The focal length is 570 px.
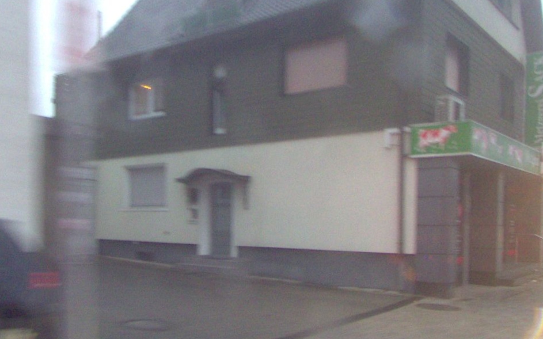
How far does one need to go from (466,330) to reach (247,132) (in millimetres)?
8121

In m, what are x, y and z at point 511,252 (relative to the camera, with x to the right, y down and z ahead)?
(7.21, 2.53, 19.00)

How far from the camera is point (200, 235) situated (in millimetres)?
15958

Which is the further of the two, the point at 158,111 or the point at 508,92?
the point at 508,92

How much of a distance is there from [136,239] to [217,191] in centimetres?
337

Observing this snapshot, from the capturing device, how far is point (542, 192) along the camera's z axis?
19850 millimetres

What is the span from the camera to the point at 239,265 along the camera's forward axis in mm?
14739

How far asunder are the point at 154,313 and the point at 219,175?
7.98m

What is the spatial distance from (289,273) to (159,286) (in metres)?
3.86

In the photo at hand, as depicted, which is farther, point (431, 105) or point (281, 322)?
point (431, 105)

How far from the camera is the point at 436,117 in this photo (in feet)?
43.6

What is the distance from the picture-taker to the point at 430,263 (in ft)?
41.1

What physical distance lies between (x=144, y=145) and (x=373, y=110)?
728cm

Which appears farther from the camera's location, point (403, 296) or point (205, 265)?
point (205, 265)

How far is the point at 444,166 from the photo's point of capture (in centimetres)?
1255

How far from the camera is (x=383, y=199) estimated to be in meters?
13.2

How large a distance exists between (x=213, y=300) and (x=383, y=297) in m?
3.49

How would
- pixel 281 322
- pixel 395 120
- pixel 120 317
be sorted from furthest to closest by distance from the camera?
pixel 395 120, pixel 281 322, pixel 120 317

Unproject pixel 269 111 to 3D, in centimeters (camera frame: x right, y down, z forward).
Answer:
(-9, -139, 1490)

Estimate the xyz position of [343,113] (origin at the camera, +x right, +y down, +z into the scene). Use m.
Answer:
(1.57, -1.21, 13.75)

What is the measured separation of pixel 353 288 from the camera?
1290 cm

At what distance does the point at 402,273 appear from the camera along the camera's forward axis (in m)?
12.9

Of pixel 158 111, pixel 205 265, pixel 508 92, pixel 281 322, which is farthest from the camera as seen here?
pixel 508 92
